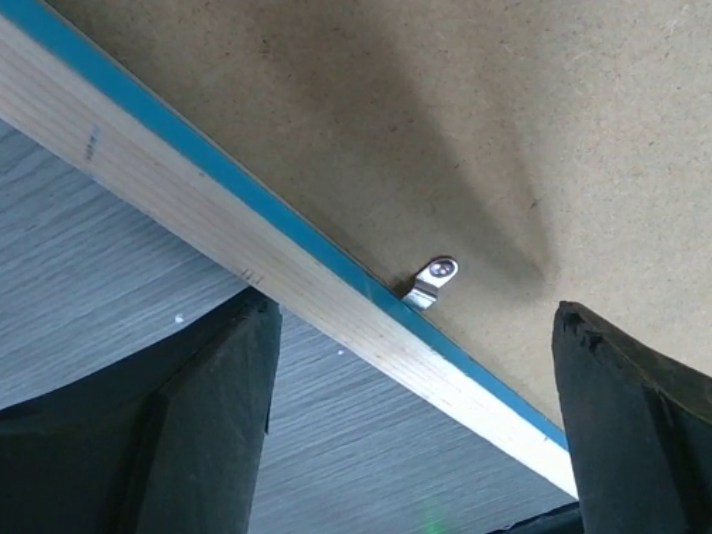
Operator: Could you check whether the board @ (x=680, y=105) is right or left of the gripper in this image?
Robot: right
Operator: Using the metal clip @ (x=432, y=277) as the origin, is the board @ (x=680, y=105) up or down along the image's vertical axis?
Robot: up
Operator: I need the metal clip @ (x=432, y=277) at the board @ (x=680, y=105). Do I move it left or right in the picture?
Robot: right
